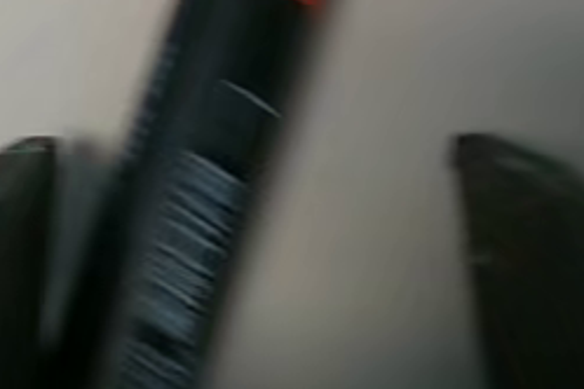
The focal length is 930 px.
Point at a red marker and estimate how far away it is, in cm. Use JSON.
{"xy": [202, 134], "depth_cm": 11.2}
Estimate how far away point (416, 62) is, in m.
0.12
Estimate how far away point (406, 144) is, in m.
0.12
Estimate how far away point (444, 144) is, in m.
0.12
